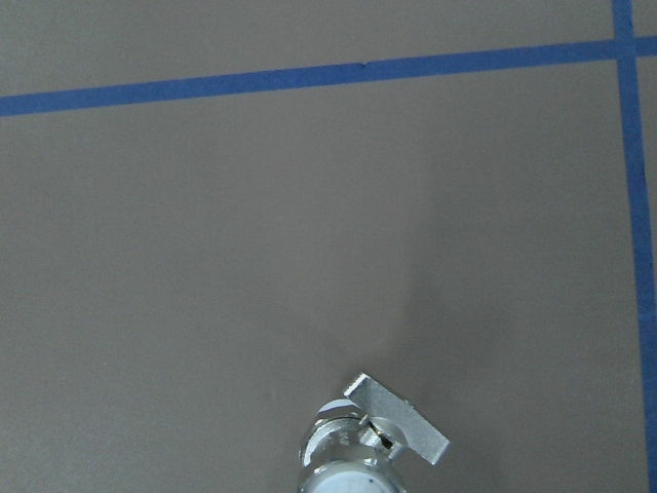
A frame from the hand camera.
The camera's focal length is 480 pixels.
[request] camera to the point at (570, 182) distance pls
[reply] 24.4 cm
[request] Camera-to-point at (197, 366) range?
[reply] 24.8 cm
[request] In the actual world, the point at (174, 131) is how far from the point at (570, 182)?
[reply] 20.5 cm
